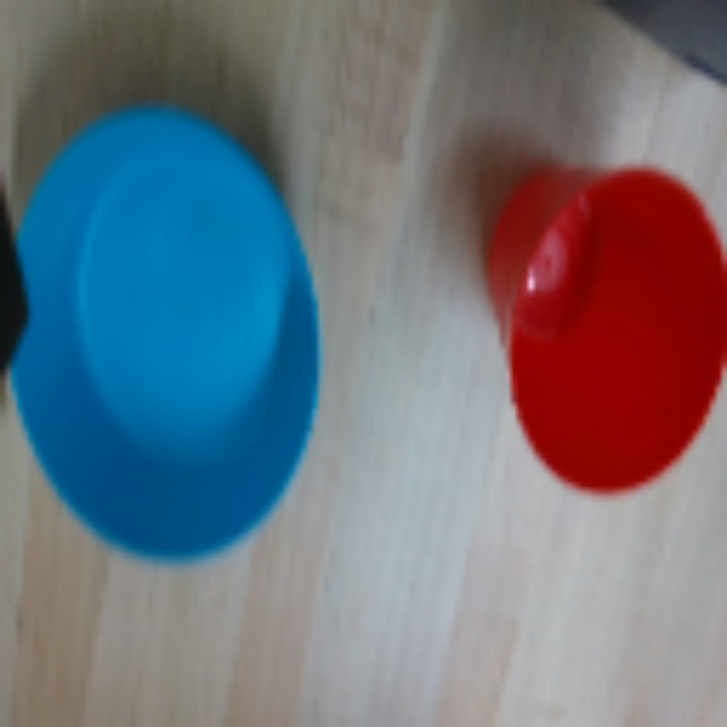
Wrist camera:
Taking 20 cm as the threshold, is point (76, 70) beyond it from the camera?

Yes

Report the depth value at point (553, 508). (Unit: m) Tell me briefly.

From where the picture was taken, point (553, 508) is about 0.332 m away.

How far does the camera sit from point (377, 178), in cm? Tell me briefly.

Point (377, 178) is at a depth of 30.1 cm.

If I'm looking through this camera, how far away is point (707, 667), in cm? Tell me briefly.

Point (707, 667) sits 35.6 cm from the camera.

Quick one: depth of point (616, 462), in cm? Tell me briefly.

Looking through the camera, point (616, 462) is about 24.1 cm away.

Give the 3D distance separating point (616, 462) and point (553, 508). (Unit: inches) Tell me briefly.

distance from point (616, 462) to point (553, 508) is roughly 3.7 in

